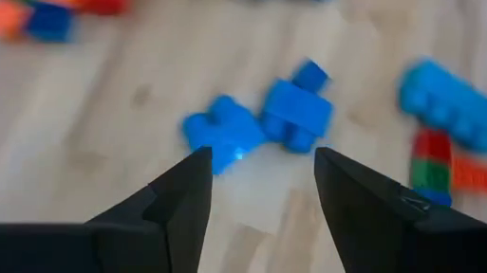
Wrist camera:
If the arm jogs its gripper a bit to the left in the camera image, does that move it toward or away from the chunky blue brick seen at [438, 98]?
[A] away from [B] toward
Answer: [A] away from
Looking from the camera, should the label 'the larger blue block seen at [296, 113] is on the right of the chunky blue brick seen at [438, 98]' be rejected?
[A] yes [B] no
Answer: [A] yes
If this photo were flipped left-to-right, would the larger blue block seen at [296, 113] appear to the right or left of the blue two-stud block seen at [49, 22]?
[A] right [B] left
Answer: [B] left
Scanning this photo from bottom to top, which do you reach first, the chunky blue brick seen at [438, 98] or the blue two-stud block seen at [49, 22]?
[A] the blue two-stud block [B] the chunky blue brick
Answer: [B] the chunky blue brick
